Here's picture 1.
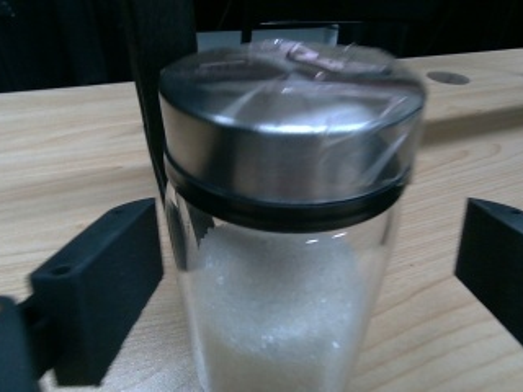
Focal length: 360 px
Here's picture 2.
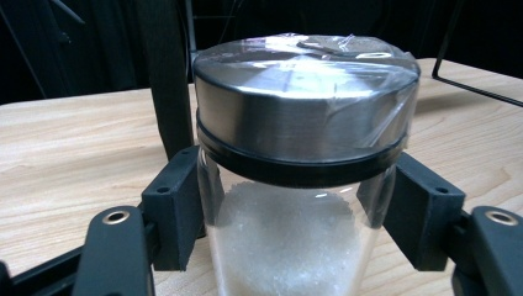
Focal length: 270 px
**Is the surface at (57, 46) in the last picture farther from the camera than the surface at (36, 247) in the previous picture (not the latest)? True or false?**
true

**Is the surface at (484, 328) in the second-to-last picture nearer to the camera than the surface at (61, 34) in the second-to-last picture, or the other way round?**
the surface at (484, 328) in the second-to-last picture

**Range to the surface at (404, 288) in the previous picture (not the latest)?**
19.6 cm

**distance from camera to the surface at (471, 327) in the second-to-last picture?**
17.6 cm

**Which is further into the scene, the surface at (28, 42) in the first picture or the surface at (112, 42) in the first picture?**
the surface at (112, 42) in the first picture

